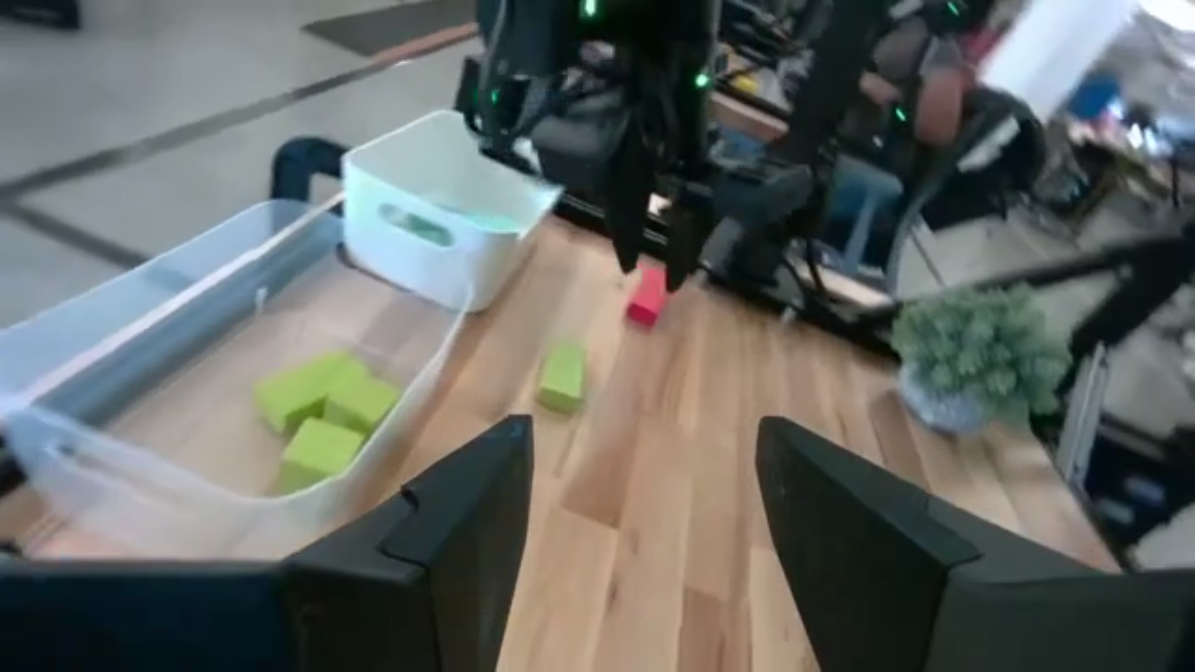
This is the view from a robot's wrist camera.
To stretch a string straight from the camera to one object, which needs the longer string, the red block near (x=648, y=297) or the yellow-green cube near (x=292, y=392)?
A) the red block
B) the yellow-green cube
A

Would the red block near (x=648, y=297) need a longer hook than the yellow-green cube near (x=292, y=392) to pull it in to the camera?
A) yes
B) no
A

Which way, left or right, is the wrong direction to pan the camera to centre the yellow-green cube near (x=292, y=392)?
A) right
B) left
A

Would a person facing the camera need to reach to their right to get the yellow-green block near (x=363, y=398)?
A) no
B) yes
B

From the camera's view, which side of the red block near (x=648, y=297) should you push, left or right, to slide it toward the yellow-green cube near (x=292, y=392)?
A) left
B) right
B

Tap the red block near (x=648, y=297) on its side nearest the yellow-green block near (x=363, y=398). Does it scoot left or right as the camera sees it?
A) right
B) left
A

